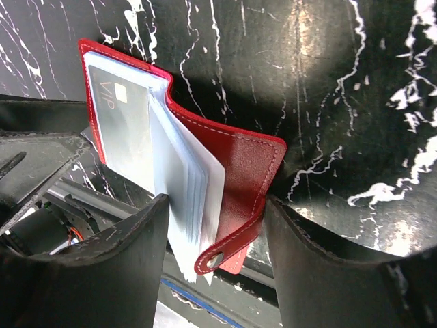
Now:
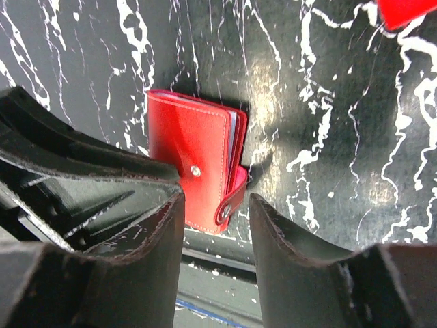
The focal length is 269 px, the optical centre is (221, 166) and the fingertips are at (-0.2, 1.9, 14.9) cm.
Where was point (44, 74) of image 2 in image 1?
[28, 37]
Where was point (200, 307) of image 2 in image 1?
[220, 312]
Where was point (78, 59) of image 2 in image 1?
[60, 19]
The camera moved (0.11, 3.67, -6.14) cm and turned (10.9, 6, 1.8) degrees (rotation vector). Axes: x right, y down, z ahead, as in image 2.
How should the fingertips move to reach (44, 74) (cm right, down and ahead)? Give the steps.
Match in image 1: (28, 37)
Lens distortion: small
Corrected for the turn = (28, 37) rotated by (-10.9, -6, -1.8) degrees = (-6, 94)
Parallax in x = -6 - 44 = -50 px
Pixels from centre = -6 - 221 = -227 px
Depth = (focal length · move right - pixels from centre · move ahead) / parallax = (269 · 0.11 - (-227) · (-6.14)) / (-50) = (29.59 - 1393.78) / (-50) = -1364.19 / (-50) = 27.3 cm
Right of the camera ≈ -18.3 cm
Down from the camera ≈ -9.5 cm
Offset = (right, down, depth) - fingertips = (-18.3, -9.5, 27.3) - (-0.2, 1.9, 14.9) = (-18.1, -11.4, 12.4) cm
Would the fingertips close on that exact spot? no
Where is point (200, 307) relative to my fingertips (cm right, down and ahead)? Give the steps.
Match in image 1: (220, 312)
Lens distortion: small
Corrected for the turn = (220, 312) rotated by (-10.9, -6, -1.8) degrees = (196, 388)
Parallax in y = 388 - 307 = 81 px
Pixels from centre = 388 - 166 = 222 px
Depth = (focal length · move down - pixels from centre · move ahead) / parallax = (269 · 3.67 - 222 · (-6.14)) / 81 = (987.23 - (-1363.08)) / 81 = 2350.31 / 81 = 29.0 cm
Right of the camera ≈ -2.3 cm
Down from the camera ≈ 15.4 cm
Offset = (right, down, depth) - fingertips = (-2.3, 15.4, 29.0) - (-0.2, 1.9, 14.9) = (-2.1, 13.5, 14.1) cm
Would the fingertips close on that exact spot? no
